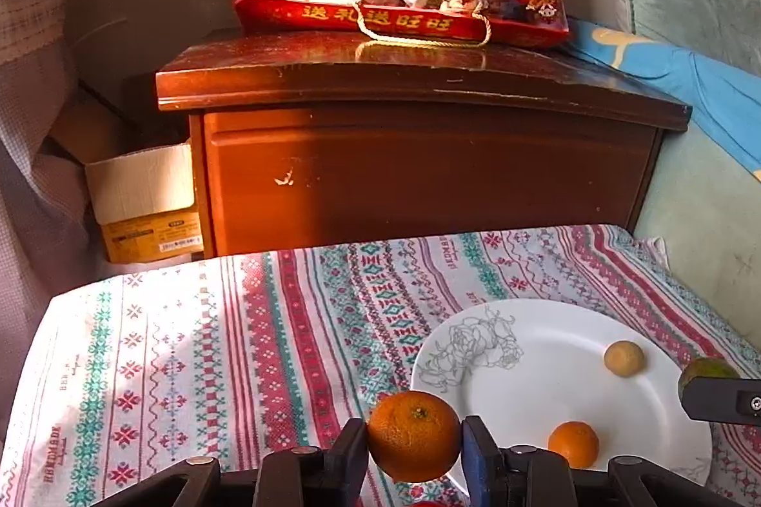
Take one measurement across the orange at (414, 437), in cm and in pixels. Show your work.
True size ≈ 2.9 cm
Edge pixels: (414, 390), (414, 483)
Apparent size = 483 − 390 = 93 px
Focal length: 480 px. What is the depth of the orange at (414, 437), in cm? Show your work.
Depth = focal length × true size / apparent size = 480 × 2.9 / 93 = 15.0 cm
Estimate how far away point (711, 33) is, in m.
0.581
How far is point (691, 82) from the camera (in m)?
0.401
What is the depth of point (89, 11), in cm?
48.6
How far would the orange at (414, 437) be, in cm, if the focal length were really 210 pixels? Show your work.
Depth = focal length × true size / apparent size = 210 × 2.9 / 93 = 6.5 cm
